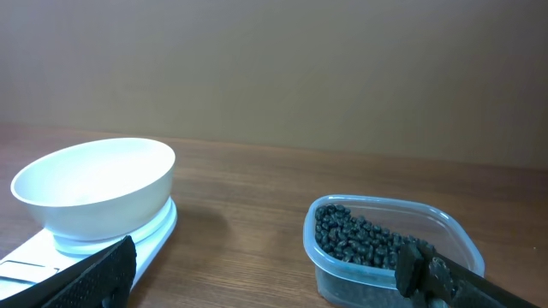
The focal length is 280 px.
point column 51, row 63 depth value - 656 millimetres.
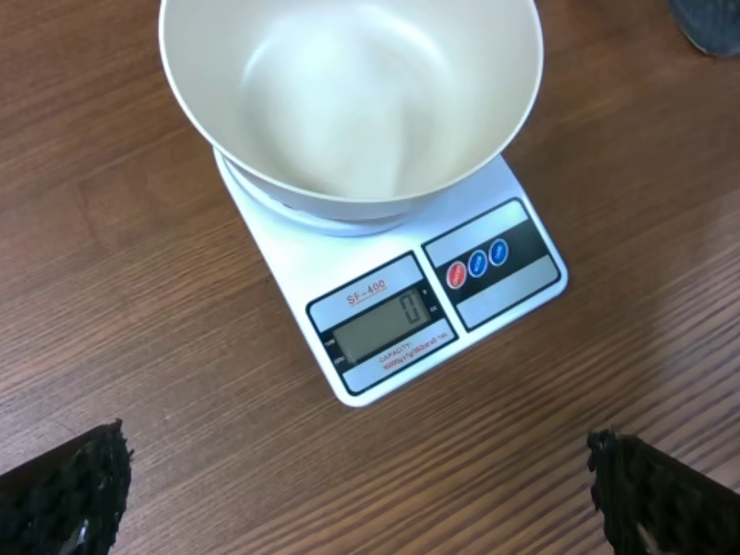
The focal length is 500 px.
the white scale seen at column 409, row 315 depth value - 273 millimetres.
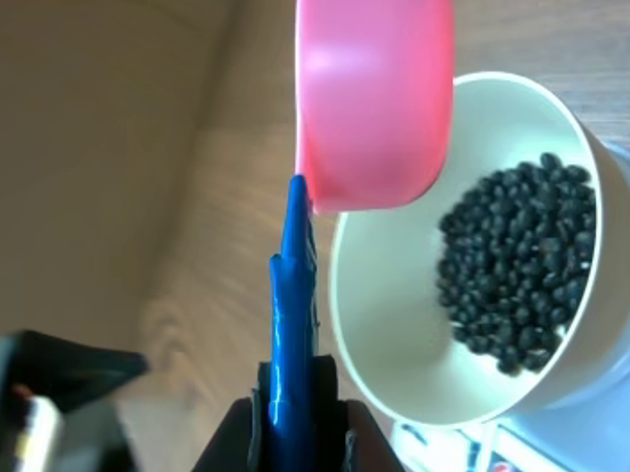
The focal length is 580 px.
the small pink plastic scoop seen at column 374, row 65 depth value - 124 millimetres.
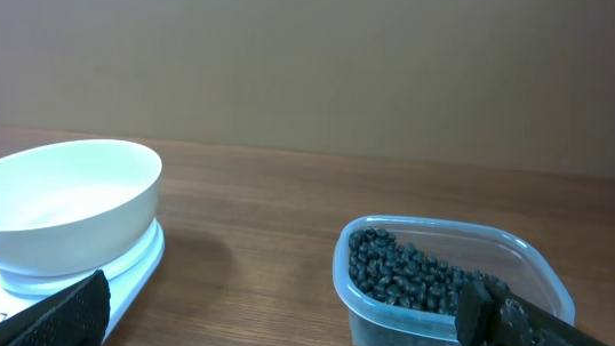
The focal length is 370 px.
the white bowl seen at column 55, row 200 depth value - 372 millimetres.
